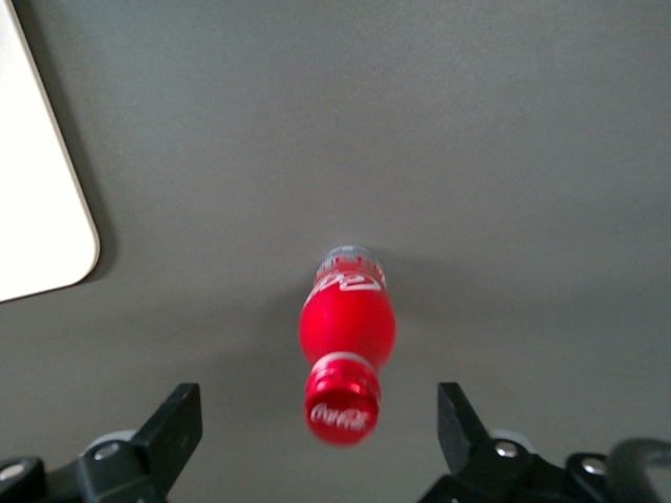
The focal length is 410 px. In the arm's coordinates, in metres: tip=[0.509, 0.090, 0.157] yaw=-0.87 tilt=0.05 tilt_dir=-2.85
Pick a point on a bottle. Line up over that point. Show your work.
Bottle: pixel (346, 325)
Where the gripper would land: (314, 390)
Offset right in the image ≈ 0.012 m
Offset up in the image ≈ 0.012 m
Image right, in the arm's axes = (cos(yaw), sin(yaw)) = (cos(-0.87), sin(-0.87)) = (0.645, -0.764)
Image up, in the arm's axes = (-sin(yaw), cos(yaw)) = (0.764, 0.645)
Move = offset right × image right + offset up × image up = 0.012 × (0.645, -0.764) + 0.012 × (0.764, 0.645) = (0.017, -0.001) m
Goal = tip + move = (0.509, 0.090) + (0.017, -0.001) = (0.526, 0.089) m
Length of the move = √(0.017² + (-0.001)²) = 0.017 m
Lined up to begin with (within 0.02 m)? 0.017 < 0.02, so yes
